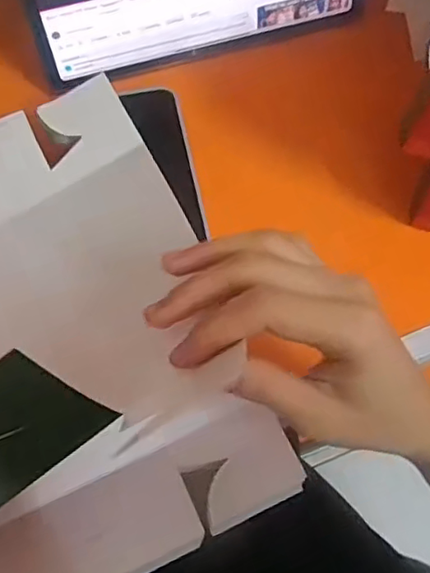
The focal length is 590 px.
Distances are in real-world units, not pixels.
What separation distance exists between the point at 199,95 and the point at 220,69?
0.119 feet

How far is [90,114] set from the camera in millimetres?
368

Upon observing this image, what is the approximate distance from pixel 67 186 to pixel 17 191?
33 mm

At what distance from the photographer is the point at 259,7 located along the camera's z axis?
0.43 metres

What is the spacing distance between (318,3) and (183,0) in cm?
11.0

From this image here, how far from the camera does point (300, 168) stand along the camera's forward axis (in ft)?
1.33

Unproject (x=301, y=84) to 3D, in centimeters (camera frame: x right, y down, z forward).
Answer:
(6.2, -14.6, 41.6)

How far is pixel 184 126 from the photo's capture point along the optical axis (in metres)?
0.41

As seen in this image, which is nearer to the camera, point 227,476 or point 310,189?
point 227,476

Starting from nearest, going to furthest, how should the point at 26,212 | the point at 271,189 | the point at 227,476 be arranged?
the point at 227,476 → the point at 26,212 → the point at 271,189

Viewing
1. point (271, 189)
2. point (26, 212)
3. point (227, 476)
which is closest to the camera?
point (227, 476)

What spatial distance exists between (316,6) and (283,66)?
63 millimetres

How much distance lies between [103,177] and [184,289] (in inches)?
5.99

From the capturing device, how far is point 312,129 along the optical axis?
40.6 centimetres

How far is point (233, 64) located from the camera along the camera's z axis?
1.459 ft

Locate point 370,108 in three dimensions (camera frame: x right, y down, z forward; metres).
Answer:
(0.105, -0.121, 0.393)

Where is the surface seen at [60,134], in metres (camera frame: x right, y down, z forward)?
(-0.099, -0.097, 0.369)

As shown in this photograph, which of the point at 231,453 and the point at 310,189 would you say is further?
the point at 310,189

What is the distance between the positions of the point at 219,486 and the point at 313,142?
9.25 inches

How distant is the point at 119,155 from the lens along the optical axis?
0.36 meters

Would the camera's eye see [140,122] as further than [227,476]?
Yes

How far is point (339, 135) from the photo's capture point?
40.0 centimetres

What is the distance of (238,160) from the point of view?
409 millimetres
